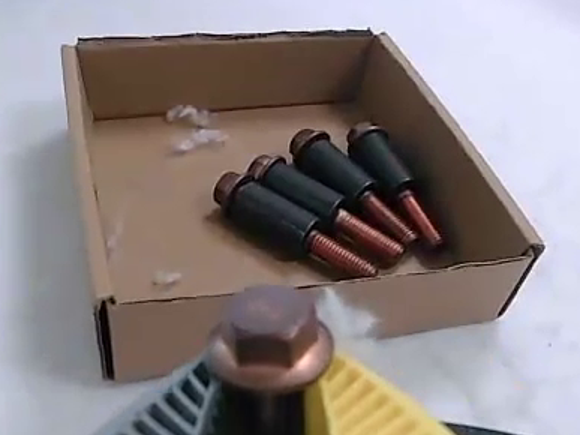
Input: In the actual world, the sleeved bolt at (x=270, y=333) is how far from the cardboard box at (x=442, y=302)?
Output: It comes to 19.5 cm.
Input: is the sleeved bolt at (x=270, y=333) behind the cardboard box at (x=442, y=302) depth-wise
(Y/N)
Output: N
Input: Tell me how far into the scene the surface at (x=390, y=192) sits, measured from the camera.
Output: Somewhere near 35.0 cm.
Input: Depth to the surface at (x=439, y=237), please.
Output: Depth: 33.9 cm.
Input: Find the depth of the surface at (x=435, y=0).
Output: Close to 53.5 cm.
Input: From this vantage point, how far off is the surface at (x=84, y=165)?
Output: That's 29.8 cm.
